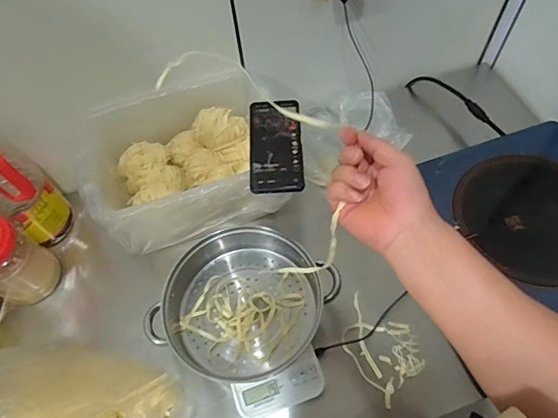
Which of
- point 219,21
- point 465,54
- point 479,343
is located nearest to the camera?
point 479,343

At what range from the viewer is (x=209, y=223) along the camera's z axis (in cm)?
70.2

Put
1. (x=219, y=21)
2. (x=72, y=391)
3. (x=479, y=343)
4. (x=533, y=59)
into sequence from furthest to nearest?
(x=533, y=59)
(x=219, y=21)
(x=72, y=391)
(x=479, y=343)

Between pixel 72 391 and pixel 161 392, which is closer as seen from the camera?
pixel 72 391

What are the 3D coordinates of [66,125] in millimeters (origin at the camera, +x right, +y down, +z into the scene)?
(-385, -151, 781)

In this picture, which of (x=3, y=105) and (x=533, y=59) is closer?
(x=3, y=105)

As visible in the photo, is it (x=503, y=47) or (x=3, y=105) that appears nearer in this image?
(x=3, y=105)

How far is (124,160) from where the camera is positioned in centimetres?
76.5

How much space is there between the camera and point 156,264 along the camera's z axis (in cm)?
82.7

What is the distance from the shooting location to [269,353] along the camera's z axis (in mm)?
645

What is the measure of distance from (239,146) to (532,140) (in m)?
0.52

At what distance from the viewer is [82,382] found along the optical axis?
1.837ft

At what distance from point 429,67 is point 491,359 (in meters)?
0.87

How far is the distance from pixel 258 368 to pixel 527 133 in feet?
2.06

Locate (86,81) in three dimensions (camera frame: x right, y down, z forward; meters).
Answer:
(-0.345, -0.229, 0.775)

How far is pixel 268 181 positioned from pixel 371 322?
28.4 centimetres

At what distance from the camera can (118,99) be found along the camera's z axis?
2.630 feet

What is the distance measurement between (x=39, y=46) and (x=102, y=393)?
56.6 cm

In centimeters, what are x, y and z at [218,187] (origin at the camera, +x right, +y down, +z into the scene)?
(-9.0, -3.1, 63.8)

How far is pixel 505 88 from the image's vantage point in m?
0.97

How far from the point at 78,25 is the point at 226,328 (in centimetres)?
56.7

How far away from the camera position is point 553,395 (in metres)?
0.35

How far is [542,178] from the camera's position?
0.72m
